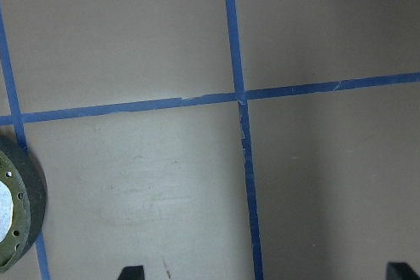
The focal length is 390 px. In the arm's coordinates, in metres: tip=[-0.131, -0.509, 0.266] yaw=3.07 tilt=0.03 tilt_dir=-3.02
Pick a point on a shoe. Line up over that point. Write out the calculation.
Shoe: at (11, 210)
Where the gripper would land: (238, 156)
Offset right in the picture ≈ -0.246 m
Offset up in the picture ≈ -0.053 m
Picture right, in the arm's axes = (cos(yaw), sin(yaw)) = (cos(3.07), sin(3.07)) = (-0.997, 0.072)
Picture up, in the arm's axes = (-sin(yaw), cos(yaw)) = (-0.072, -0.997)
Move = offset right × picture right + offset up × picture up = -0.246 × (-0.997, 0.072) + (-0.053) × (-0.072, -0.997) = (0.249, 0.035) m
New position = tip + move = (-0.131, -0.509) + (0.249, 0.035) = (0.118, -0.474) m
Distance to move = √(0.249² + 0.035²) = 0.251 m
Lined up already (within 0.02 m)? 0.251 ≥ 0.02, so no
